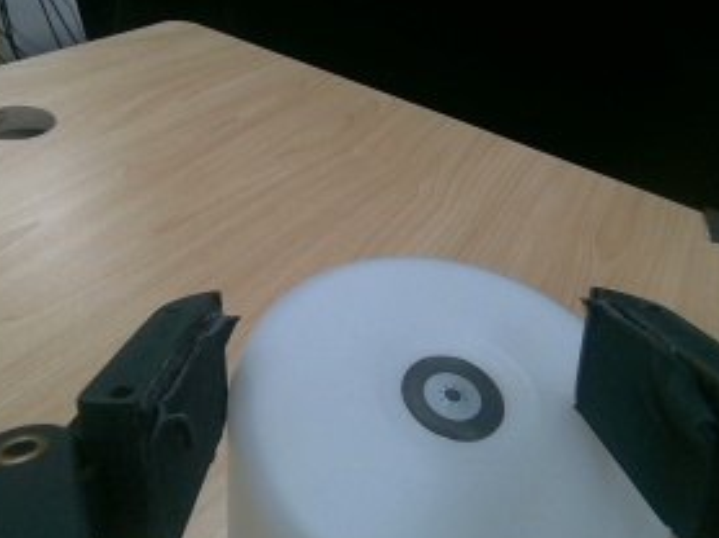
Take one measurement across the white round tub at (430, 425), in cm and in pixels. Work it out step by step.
True span: about 5.6 cm
Opposite edges: (231, 431), (590, 431)
Apparent span = 590 - 231 = 359 px
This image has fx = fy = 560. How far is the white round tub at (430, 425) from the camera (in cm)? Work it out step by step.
Distance from the camera = focal length * true span / apparent span = 560 * 5.6 / 359 = 8.7 cm
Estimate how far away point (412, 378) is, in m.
0.089
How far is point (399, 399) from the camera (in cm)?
8.6
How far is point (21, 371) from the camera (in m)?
0.235
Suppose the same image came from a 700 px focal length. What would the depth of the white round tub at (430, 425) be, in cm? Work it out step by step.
Distance from the camera = focal length * true span / apparent span = 700 * 5.6 / 359 = 10.9 cm
